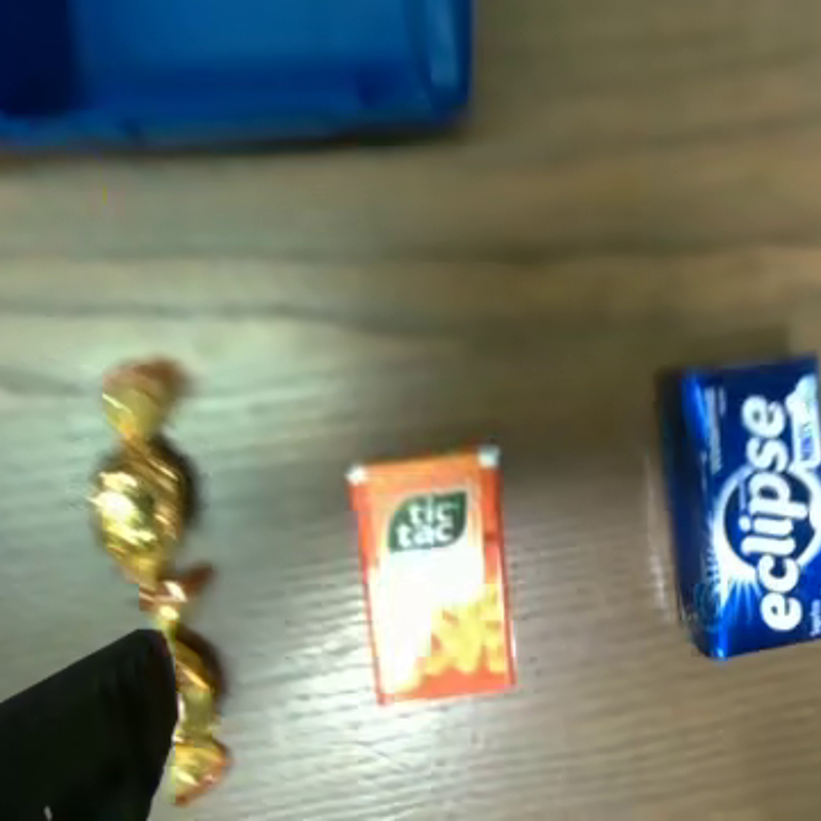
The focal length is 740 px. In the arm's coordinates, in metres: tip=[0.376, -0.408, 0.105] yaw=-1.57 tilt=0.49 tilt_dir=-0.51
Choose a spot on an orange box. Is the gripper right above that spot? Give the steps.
Orange box: pixel (425, 500)
Spot straight below the gripper: (422, 543)
Error right in the image ≈ 0.001 m
Error up in the image ≈ 0.011 m
Image right, in the arm's axes = (cos(yaw), sin(yaw)) = (cos(-1.57), sin(-1.57)) = (0.001, -1.000)
Image up, in the arm's axes = (-sin(yaw), cos(yaw)) = (1.000, 0.001)
Move = error right · image right + error up · image up = 0.001 · (0.001, -1.000) + 0.011 · (1.000, 0.001) = (0.011, -0.001) m
New position = tip + move = (0.376, -0.408) + (0.011, -0.001) = (0.387, -0.409) m
Length of the move = √(0.011² + (-0.001)²) = 0.011 m
Lined up (within 0.02 m)? 0.011 < 0.02, so yes
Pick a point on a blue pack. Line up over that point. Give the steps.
Blue pack: pixel (740, 411)
Spot straight below the gripper: (422, 543)
Error right in the image ≈ 0.076 m
Error up in the image ≈ 0.033 m
Image right, in the arm's axes = (cos(yaw), sin(yaw)) = (cos(-1.57), sin(-1.57)) = (0.001, -1.000)
Image up, in the arm's axes = (-sin(yaw), cos(yaw)) = (1.000, 0.001)
Move = error right · image right + error up · image up = 0.076 · (0.001, -1.000) + 0.033 · (1.000, 0.001) = (0.033, -0.076) m
New position = tip + move = (0.376, -0.408) + (0.033, -0.076) = (0.409, -0.484) m
Length of the move = √(0.033² + (-0.076)²) = 0.083 m
Lined up before moving (within 0.02 m)? 0.083 ≥ 0.02, so no
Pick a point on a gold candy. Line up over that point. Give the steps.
Gold candy: pixel (142, 482)
Spot straight below the gripper: (422, 543)
Error right in the image ≈ -0.067 m
Error up in the image ≈ 0.015 m
Image right, in the arm's axes = (cos(yaw), sin(yaw)) = (cos(-1.57), sin(-1.57)) = (0.001, -1.000)
Image up, in the arm's axes = (-sin(yaw), cos(yaw)) = (1.000, 0.001)
Move = error right · image right + error up · image up = -0.067 · (0.001, -1.000) + 0.015 · (1.000, 0.001) = (0.015, 0.067) m
New position = tip + move = (0.376, -0.408) + (0.015, 0.067) = (0.391, -0.341) m
Length of the move = √(0.015² + 0.067²) = 0.069 m
Lined up before moving (within 0.02 m)? 0.069 ≥ 0.02, so no
